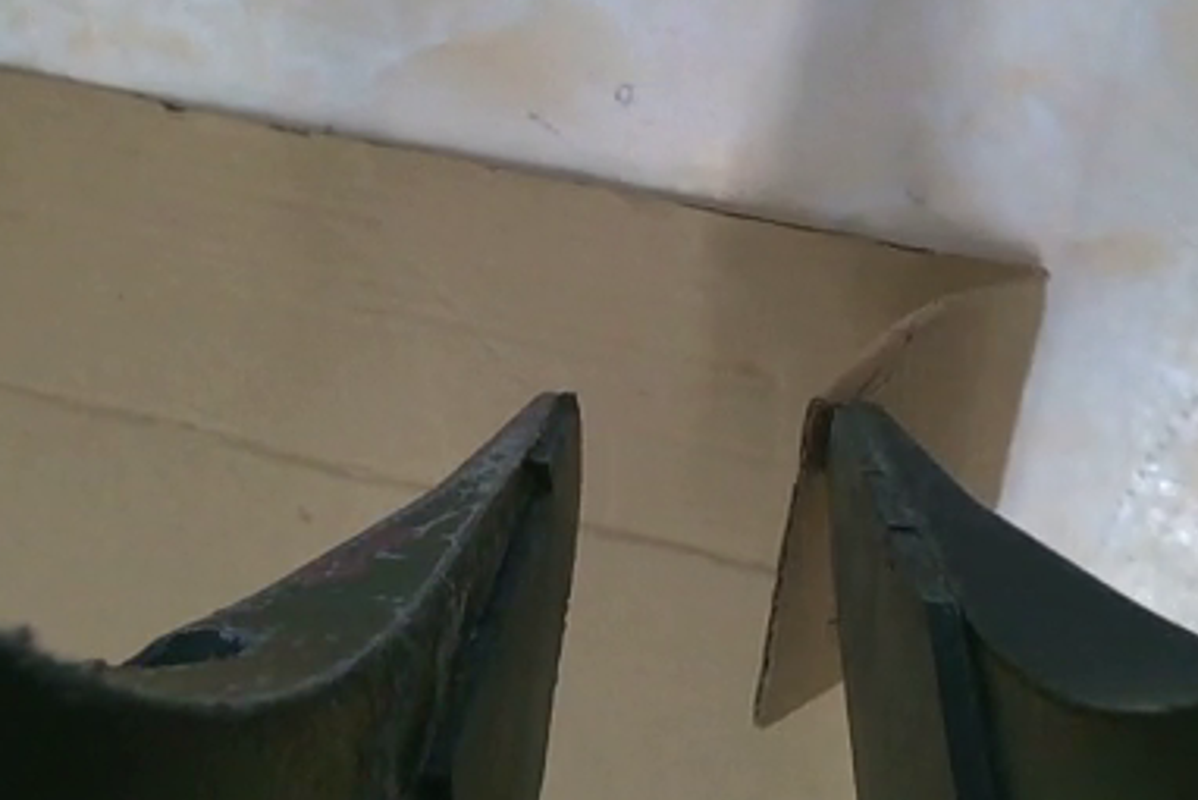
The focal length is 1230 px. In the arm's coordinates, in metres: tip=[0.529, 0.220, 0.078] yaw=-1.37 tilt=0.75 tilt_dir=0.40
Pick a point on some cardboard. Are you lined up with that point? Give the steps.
Cardboard: pixel (83, 352)
Going straight down, the gripper lands at: (752, 345)
Offset right in the image ≈ -0.124 m
Offset up in the image ≈ -0.007 m
Image right, in the arm's axes = (cos(yaw), sin(yaw)) = (cos(-1.37), sin(-1.37)) = (0.199, -0.980)
Image up, in the arm's axes = (-sin(yaw), cos(yaw)) = (0.980, 0.199)
Move = offset right · image right + offset up · image up = -0.124 · (0.199, -0.980) + (-0.007) · (0.980, 0.199) = (-0.032, 0.120) m
Goal = tip + move = (0.529, 0.220) + (-0.032, 0.120) = (0.497, 0.340) m
Distance to move = √((-0.032)² + 0.120²) = 0.124 m
Lined up (within 0.02 m)? 0.124 ≥ 0.02, so no
